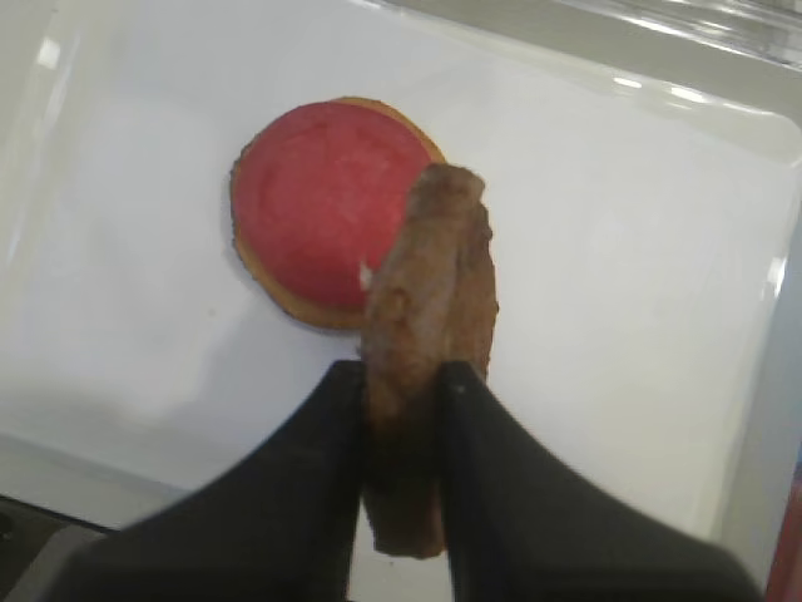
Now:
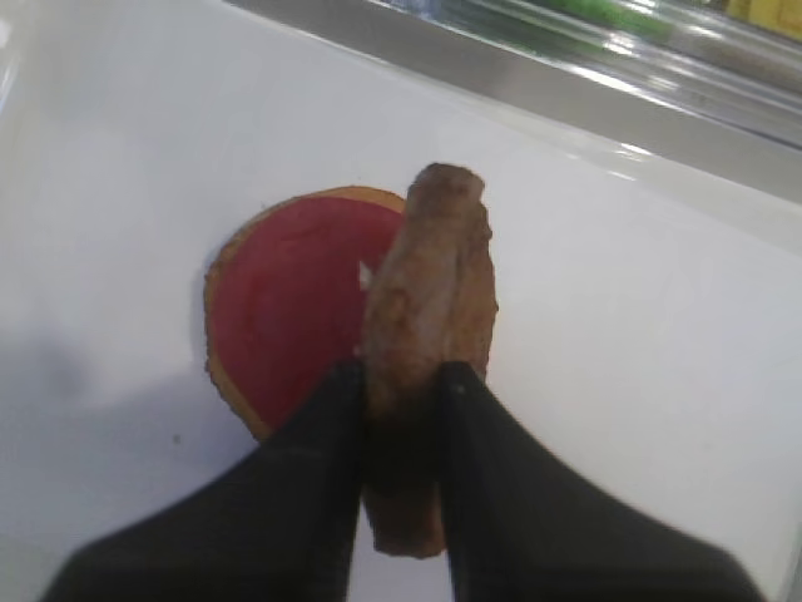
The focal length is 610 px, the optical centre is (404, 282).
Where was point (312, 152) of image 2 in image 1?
[314, 76]
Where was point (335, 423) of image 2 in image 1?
on the gripper
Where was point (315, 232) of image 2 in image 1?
[314, 130]
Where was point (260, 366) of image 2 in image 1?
[273, 237]
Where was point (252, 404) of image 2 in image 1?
[269, 269]
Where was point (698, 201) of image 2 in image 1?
[646, 102]
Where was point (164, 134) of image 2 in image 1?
[196, 68]
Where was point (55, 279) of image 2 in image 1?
[115, 185]
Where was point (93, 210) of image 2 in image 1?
[142, 129]
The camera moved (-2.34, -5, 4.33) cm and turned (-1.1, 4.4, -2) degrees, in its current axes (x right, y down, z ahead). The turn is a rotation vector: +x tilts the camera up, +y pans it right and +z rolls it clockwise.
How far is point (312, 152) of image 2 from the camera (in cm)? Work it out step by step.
Match in image 1: (314, 76)
Lens distortion: small
Corrected for the turn = (314, 76) rotated by (1.1, -4.4, 2) degrees = (272, 56)
Parallax in y = 56 - 152 = -96 px
Pixels from centre = 56 - 282 = -226 px
Depth = (focal length * move down - pixels from centre * move ahead) / parallax = (610 * (-5) - (-226) * 4.33) / (-96) = (-3050 - (-978.58)) / (-96) = -2071.42 / (-96) = 21.6 cm
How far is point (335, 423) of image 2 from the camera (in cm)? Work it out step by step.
Match in image 1: it moves with the camera, so can't triangulate
Depth ~ 9.1 cm
